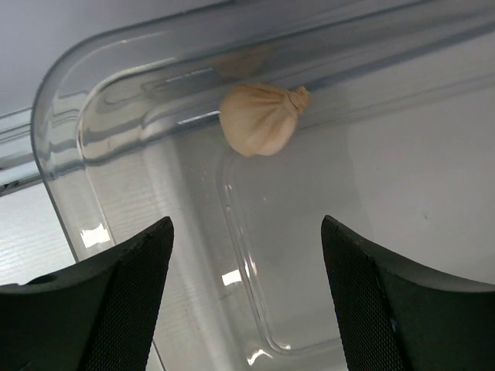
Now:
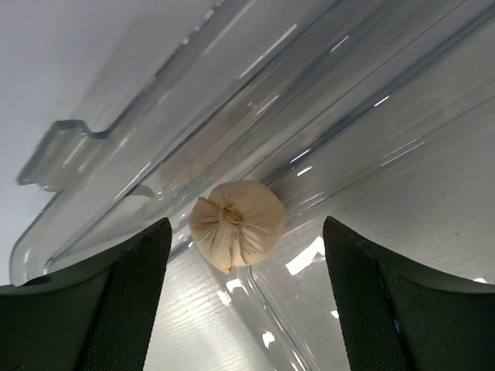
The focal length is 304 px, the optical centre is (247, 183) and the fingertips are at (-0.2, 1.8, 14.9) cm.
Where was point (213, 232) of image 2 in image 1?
[267, 111]
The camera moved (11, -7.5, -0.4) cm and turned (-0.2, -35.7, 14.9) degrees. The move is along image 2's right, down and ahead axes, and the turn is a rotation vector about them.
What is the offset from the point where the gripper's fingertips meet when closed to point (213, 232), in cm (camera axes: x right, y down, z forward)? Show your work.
Match in image 1: (267, 111)
Lens distortion: small
With the camera's turn undone = (267, 111) rotated by (0.2, 35.7, -14.9) degrees = (466, 58)
Disparity in x = 466 - 213 = 253 px
Pixels from centre = 466 - 247 = 219 px
Depth = (focal length × move right - pixels from centre × move ahead) / disparity = (304 × 11 - 219 × (-0.4)) / 253 = (3344 - (-87.6)) / 253 = 3431.6 / 253 = 13.6 cm
Right of the camera = (x - centre x) × depth / focal length = (213 - 247) × 13.6 / 304 = -1.5 cm
Down from the camera = (y - centre y) × depth / focal length = (232 - 183) × 13.6 / 304 = 2.2 cm
From the fingertips = (right, down, depth) - fingertips = (-1.5, 2.2, 13.6) - (-0.2, 1.8, 14.9) = (-1.3, 0.4, -1.3) cm
Between the fingers? yes
